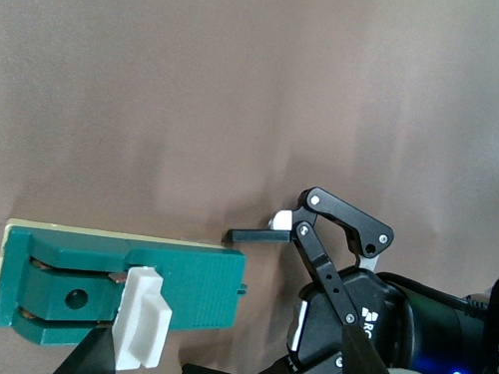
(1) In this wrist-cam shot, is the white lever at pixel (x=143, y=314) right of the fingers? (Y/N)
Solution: N
